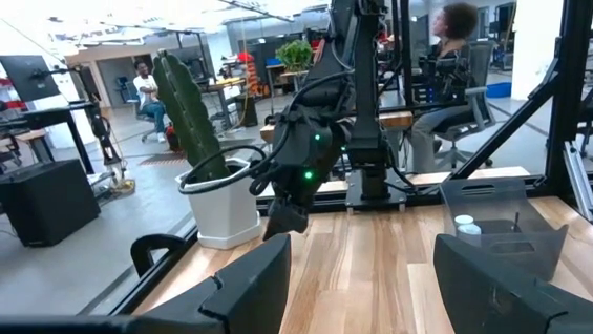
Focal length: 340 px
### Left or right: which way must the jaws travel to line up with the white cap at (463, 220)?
Right

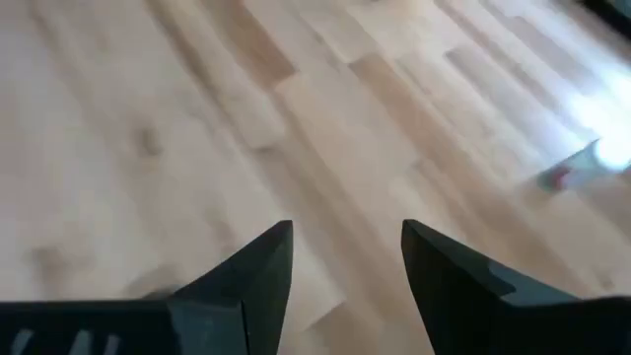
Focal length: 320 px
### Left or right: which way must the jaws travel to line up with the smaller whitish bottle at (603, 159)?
Right

